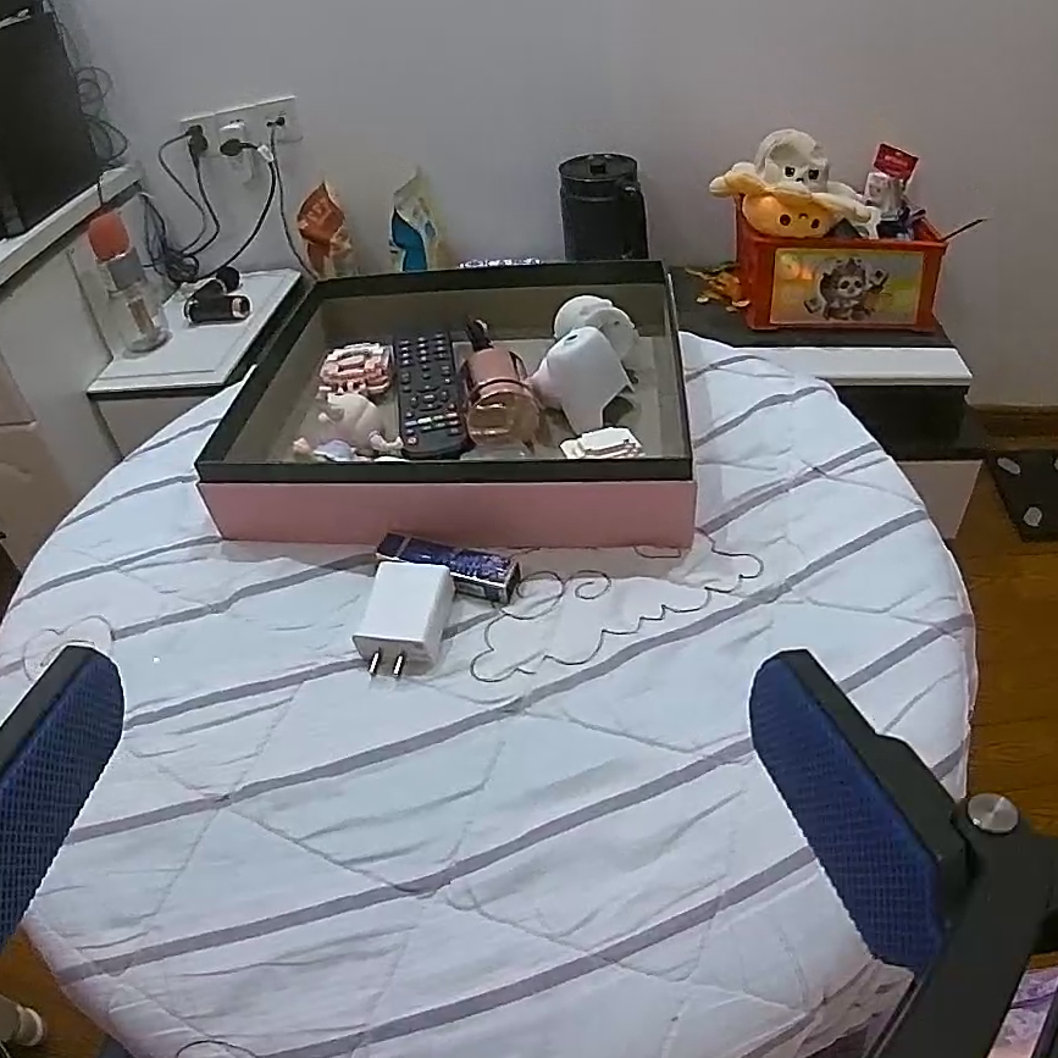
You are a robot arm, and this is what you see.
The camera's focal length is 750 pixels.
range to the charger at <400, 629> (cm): 35.6
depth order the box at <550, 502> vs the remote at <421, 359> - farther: remote
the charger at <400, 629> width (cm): 4.0
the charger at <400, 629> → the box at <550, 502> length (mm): 100
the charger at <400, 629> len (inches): 2.3
